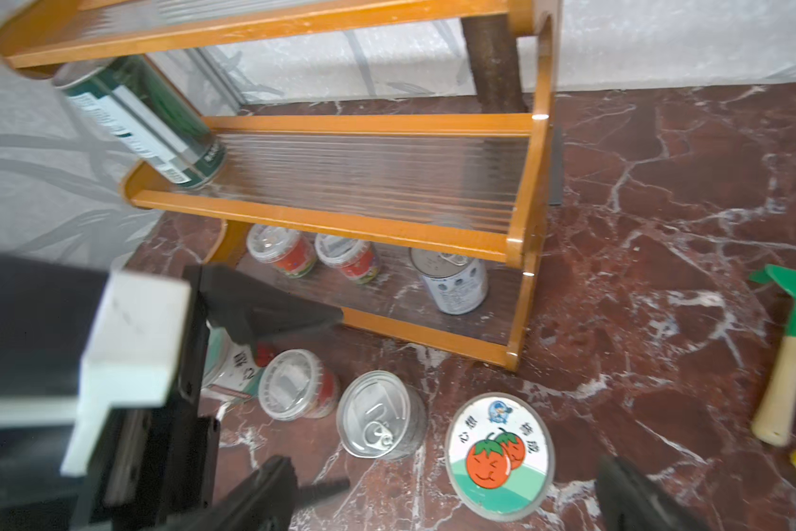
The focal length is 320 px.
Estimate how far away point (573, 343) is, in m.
0.35
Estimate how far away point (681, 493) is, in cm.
27.6
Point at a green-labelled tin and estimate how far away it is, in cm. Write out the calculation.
Position in the image: (121, 91)
Edges: (122, 141), (168, 82)
Size in pixels = √((168 - 122)² + (141 - 82)²) = 75 px
True size ≈ 7.4 cm
Distance from the camera = focal length × true size / size in pixels = 320 × 7.4 / 75 = 31.6 cm
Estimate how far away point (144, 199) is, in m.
0.39
